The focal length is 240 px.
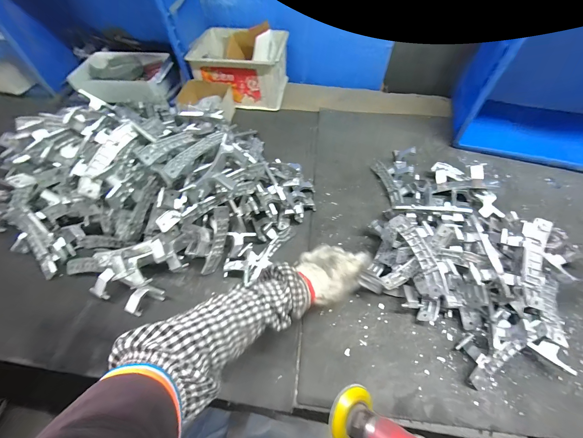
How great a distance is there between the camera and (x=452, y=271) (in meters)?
0.428

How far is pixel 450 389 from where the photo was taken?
1.336 feet

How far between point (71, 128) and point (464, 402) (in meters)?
0.830

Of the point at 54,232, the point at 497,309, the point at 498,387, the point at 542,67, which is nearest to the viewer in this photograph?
the point at 498,387

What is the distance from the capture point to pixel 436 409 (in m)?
0.388

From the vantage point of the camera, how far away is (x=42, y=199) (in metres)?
0.512

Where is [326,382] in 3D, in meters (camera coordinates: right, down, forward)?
(0.060, 0.280, 0.419)

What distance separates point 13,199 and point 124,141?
36.0 centimetres

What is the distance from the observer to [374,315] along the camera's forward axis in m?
0.473

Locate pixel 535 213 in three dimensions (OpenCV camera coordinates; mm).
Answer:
(587, -12, 590)

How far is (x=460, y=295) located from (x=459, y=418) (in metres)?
0.194

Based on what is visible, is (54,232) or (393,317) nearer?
(393,317)

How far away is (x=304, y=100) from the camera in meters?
0.803

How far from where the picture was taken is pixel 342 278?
41.0 cm

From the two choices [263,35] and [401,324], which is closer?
[401,324]

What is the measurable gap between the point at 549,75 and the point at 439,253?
1124 mm

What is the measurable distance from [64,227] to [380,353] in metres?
0.707

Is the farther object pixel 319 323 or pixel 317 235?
pixel 317 235

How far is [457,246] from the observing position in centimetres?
47.4

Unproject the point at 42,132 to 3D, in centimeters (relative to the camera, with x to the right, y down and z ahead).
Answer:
(-45.0, -15.6, 44.3)

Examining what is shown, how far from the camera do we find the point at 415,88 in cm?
87.8

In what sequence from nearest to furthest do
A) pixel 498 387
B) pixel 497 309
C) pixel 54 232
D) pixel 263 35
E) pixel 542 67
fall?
pixel 498 387 → pixel 497 309 → pixel 54 232 → pixel 263 35 → pixel 542 67

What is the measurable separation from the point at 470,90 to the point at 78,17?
1.299 m
